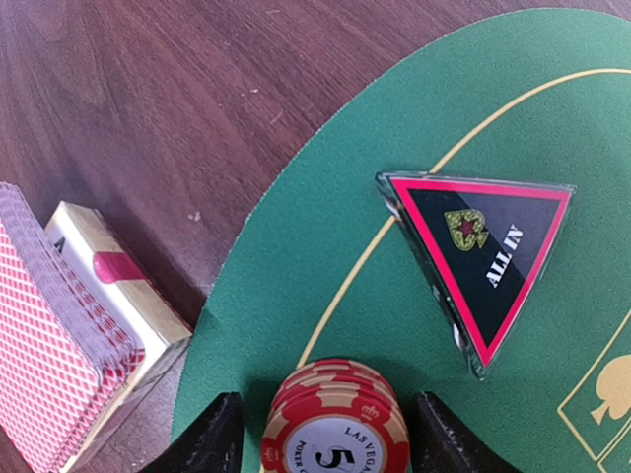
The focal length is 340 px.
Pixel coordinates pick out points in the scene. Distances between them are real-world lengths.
- Tell me how far it is between point (71, 161) and point (372, 133).
- About 126 mm apart.
- Estimate depth: point (343, 163).
- It's roughly 104 mm from the lens.
- closer one? point (71, 161) / point (343, 393)
- The nearer one is point (343, 393).
- What distance is there between point (446, 35) and point (123, 457)?
- About 213 mm apart.
- Quick one: depth of point (446, 35)?
- It's about 107 mm away.
- Compute the depth of point (265, 260) in camera coordinates.
- Looks like 103 mm.
- Estimate, in the real 3D scene, the distance from point (265, 260) to point (343, 163).
- approx 39 mm
- Find the depth of point (372, 133).
- Maybe 104 mm.
